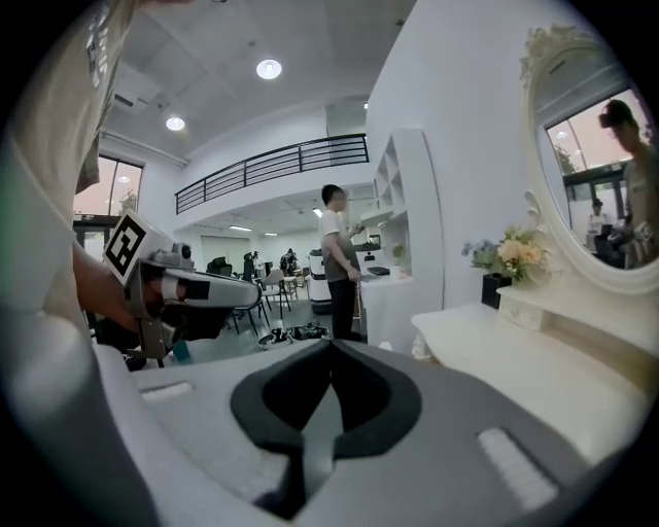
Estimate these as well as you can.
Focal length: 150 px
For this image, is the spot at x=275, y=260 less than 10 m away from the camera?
Yes
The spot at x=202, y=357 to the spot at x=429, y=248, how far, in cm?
About 284.4 cm.
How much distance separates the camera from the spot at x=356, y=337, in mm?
Maybe 1822 mm.
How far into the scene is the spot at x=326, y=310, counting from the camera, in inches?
109.7 in, roughly.
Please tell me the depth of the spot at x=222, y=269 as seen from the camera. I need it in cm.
The depth is 273.0 cm.
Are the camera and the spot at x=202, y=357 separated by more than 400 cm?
No
